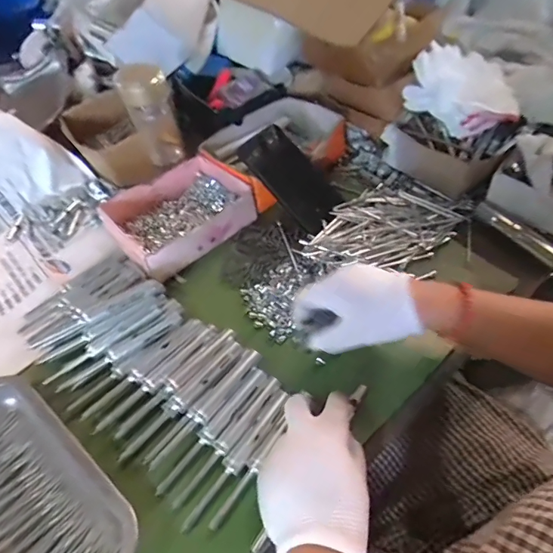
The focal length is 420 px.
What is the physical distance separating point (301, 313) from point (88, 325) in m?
0.251

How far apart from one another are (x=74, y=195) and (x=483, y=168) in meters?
0.610

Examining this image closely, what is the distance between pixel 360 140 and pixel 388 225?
19.7 cm

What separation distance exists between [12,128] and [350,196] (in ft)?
1.687

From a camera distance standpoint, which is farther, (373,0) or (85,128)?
(85,128)

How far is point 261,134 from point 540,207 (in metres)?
0.361

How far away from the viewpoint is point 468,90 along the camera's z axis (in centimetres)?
58.9

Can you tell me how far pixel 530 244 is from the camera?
508 millimetres

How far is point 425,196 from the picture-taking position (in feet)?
1.937

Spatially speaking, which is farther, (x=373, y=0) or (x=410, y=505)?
(x=373, y=0)

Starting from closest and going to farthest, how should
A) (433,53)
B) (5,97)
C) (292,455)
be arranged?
(292,455), (433,53), (5,97)

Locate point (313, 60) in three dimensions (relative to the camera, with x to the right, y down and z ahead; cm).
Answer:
(5.8, -34.0, 66.4)

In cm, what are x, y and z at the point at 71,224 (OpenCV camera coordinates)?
(-31.3, -7.9, 64.4)

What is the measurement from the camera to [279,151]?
57.0 cm

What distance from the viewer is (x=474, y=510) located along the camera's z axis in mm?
474

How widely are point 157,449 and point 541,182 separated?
0.524 meters

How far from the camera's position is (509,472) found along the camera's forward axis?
480 millimetres

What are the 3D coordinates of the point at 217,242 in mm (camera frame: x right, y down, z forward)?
(-79, -47, 571)

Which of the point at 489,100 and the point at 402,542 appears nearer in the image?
the point at 402,542

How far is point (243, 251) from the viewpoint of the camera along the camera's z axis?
1.840ft

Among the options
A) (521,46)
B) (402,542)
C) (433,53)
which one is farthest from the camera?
(521,46)

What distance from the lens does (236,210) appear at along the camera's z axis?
0.580 m

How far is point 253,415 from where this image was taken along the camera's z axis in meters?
0.420
